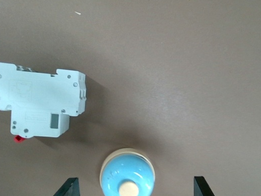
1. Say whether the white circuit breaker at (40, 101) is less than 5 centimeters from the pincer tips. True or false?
false
